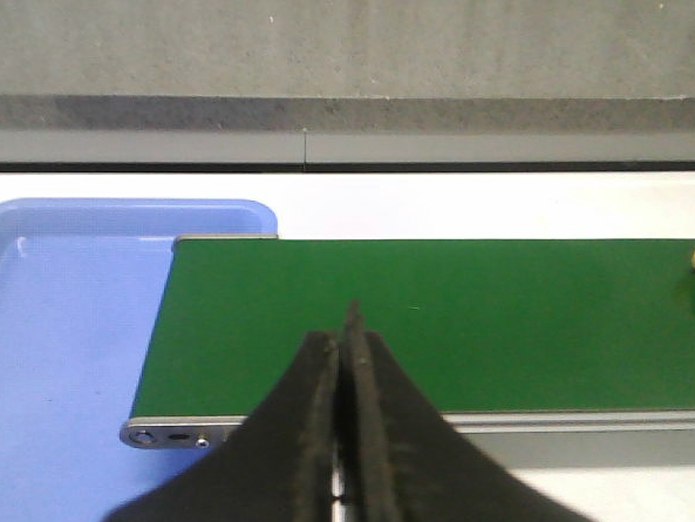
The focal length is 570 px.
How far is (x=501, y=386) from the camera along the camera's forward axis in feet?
1.166

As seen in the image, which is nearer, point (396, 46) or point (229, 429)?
point (229, 429)

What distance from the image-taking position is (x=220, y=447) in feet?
0.246

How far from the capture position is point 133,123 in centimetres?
54.8

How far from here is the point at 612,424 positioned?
1.154 ft

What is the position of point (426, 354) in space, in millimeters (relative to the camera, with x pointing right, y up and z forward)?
(50, -60, 370)

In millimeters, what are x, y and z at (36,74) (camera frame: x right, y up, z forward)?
(-296, 178, 543)

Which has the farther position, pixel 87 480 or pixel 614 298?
pixel 614 298

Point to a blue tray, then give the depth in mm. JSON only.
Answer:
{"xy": [48, 332], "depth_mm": 441}

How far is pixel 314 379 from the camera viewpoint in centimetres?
9.7

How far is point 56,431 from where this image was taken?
15.26 inches

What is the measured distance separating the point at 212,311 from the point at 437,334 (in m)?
0.150

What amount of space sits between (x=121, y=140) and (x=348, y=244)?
0.277 meters

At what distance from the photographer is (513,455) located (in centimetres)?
39.9

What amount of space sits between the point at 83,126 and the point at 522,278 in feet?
1.390

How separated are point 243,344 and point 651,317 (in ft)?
0.902

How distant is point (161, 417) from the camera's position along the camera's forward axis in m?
0.330

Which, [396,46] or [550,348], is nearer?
[550,348]
